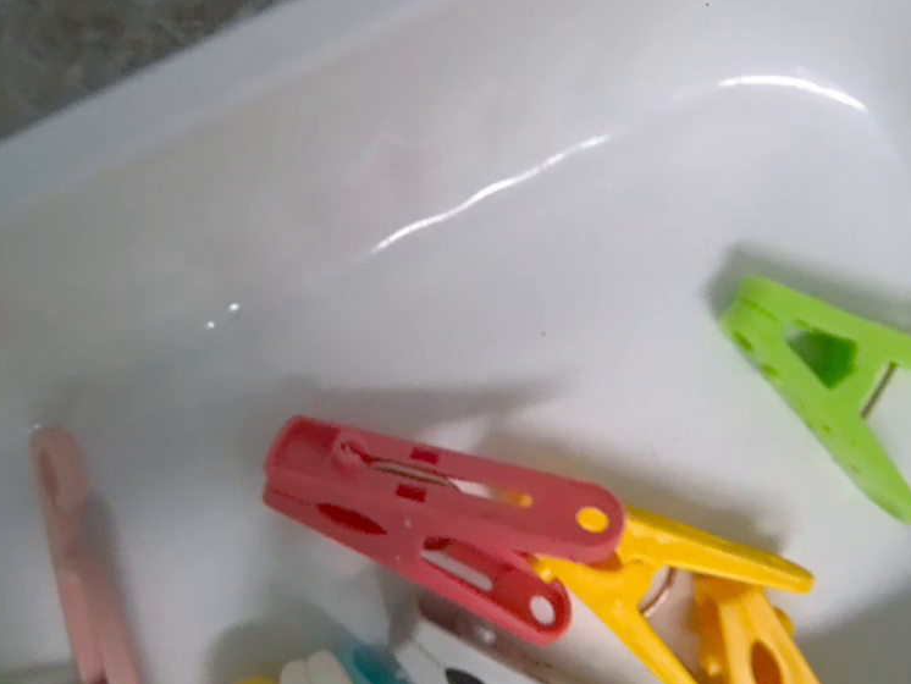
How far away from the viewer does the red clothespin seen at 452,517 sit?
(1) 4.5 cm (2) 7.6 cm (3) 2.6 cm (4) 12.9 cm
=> (4) 12.9 cm
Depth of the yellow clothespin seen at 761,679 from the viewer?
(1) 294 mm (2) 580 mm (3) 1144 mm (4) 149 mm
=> (4) 149 mm
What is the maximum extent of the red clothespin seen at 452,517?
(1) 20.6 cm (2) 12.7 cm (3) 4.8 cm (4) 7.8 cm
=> (3) 4.8 cm
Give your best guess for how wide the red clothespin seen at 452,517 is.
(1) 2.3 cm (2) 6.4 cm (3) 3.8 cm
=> (1) 2.3 cm
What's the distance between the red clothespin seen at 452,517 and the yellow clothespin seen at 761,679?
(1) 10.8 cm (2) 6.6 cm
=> (2) 6.6 cm
